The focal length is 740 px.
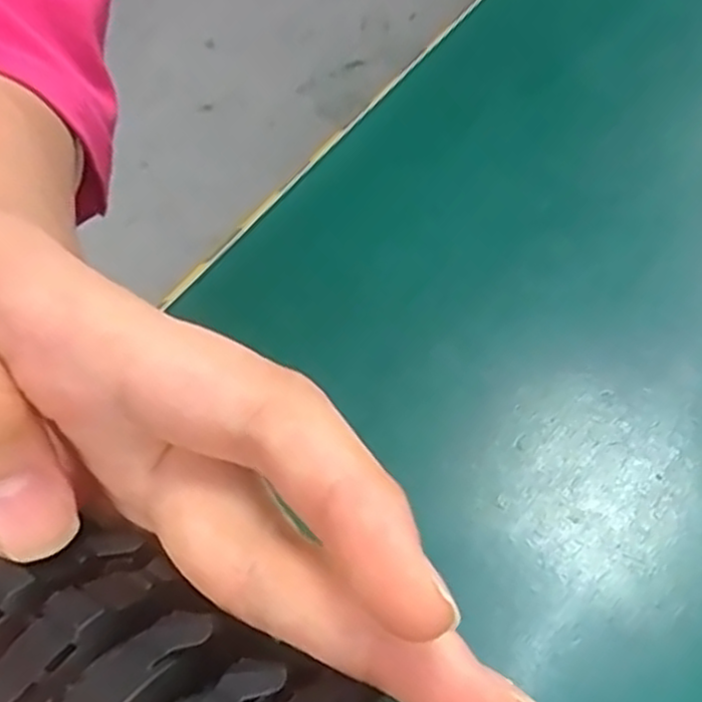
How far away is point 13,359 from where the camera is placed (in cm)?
12.7

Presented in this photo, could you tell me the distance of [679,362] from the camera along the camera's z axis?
563 millimetres

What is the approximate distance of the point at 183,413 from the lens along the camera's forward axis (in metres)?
0.117

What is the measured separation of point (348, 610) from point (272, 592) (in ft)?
0.040

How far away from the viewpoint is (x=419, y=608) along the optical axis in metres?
0.096

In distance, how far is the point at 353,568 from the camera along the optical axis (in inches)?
4.00

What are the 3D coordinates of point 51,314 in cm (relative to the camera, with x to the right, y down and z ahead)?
(-4.5, -0.4, 12.3)

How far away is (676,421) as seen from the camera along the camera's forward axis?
579 mm

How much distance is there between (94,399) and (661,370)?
0.545 metres

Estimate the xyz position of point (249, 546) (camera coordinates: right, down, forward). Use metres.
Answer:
(-0.015, 0.032, 0.116)

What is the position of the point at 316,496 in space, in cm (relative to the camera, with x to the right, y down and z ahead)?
(-0.5, 2.2, 10.7)

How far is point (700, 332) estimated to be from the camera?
54.5 cm

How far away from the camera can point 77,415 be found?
0.126 metres

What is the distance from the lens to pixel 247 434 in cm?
11.4
